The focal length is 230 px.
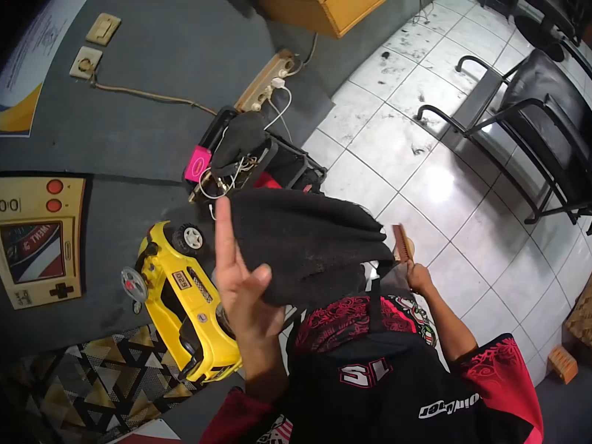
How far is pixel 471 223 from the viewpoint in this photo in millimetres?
938

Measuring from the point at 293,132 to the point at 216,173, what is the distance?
55.2 centimetres

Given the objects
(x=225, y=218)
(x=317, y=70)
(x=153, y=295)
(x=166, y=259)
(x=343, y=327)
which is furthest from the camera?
(x=317, y=70)

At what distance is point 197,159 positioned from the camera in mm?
786

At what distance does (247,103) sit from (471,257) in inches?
51.33

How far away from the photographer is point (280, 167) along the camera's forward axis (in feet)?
3.439

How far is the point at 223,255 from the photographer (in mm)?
208

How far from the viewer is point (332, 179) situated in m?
1.268

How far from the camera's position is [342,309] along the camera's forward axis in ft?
1.509

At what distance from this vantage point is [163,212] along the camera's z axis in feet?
3.019

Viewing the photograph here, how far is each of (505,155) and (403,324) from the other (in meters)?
1.201

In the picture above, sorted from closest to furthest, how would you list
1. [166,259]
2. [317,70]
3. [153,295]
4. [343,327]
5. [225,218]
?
[225,218] < [343,327] < [166,259] < [153,295] < [317,70]

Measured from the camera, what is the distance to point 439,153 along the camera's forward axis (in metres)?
1.017

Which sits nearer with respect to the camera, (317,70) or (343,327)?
(343,327)

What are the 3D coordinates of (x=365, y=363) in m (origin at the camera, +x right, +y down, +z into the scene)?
(0.108, 0.226, 0.299)

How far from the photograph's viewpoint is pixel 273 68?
2.445 ft

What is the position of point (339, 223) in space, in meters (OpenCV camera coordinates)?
(0.070, 0.002, 0.356)

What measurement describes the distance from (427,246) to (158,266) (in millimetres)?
1278

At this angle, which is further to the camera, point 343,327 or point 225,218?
point 343,327

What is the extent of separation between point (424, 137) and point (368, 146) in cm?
33.1

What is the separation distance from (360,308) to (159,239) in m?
0.783

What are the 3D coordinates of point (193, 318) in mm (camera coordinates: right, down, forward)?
(-345, 313, 650)
